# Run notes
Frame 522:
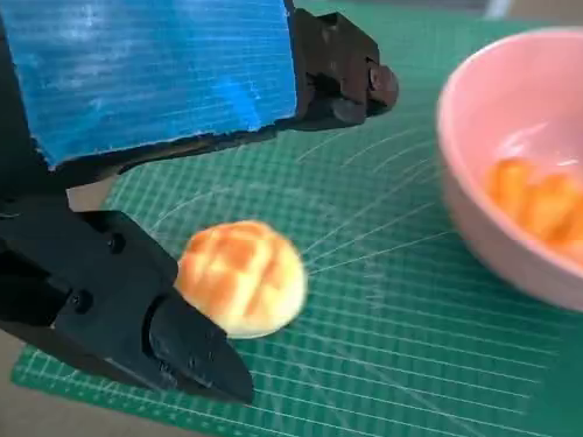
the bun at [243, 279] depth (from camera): 262 mm
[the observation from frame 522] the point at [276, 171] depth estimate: 357 mm
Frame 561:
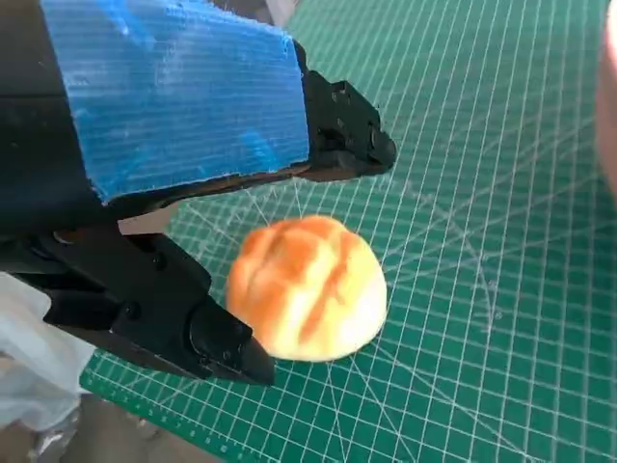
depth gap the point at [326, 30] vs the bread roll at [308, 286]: 167 mm
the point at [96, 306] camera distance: 76 mm
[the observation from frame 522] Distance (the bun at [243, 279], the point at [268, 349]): 51 mm
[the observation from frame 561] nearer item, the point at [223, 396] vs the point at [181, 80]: the point at [181, 80]
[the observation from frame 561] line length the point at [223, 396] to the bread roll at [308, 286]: 80 mm
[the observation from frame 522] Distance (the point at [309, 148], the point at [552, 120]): 181 mm
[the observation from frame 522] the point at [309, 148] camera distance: 369 mm
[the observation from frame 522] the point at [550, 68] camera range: 303 mm
